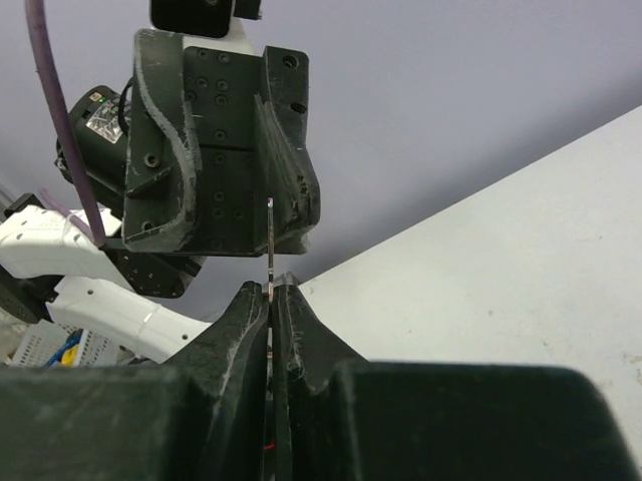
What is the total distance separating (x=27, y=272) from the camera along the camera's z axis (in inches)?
16.59

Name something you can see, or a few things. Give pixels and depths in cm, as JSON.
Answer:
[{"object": "thin metal key", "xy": [269, 241], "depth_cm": 16.9}]

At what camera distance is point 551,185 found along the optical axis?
64.4 centimetres

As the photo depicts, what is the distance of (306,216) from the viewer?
0.450 ft

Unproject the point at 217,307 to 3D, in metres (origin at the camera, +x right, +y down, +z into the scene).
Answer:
(-0.198, 0.126, 0.814)

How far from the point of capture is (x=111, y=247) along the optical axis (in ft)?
1.079

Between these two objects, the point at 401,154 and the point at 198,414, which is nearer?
the point at 198,414

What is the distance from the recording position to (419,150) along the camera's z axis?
2.307ft

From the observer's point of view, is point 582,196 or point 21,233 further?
point 582,196

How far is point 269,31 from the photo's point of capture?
57.8 cm

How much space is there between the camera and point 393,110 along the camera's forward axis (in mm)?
663

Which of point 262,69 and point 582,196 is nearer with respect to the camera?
point 262,69

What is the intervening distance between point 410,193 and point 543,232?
21.8cm

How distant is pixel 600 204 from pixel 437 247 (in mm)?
205

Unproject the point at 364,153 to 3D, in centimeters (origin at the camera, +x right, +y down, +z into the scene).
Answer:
(6.7, -13.6, 69.2)

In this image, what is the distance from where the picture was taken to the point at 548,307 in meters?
0.505

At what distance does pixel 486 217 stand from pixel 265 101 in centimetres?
53.6

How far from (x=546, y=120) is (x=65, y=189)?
2.468 ft
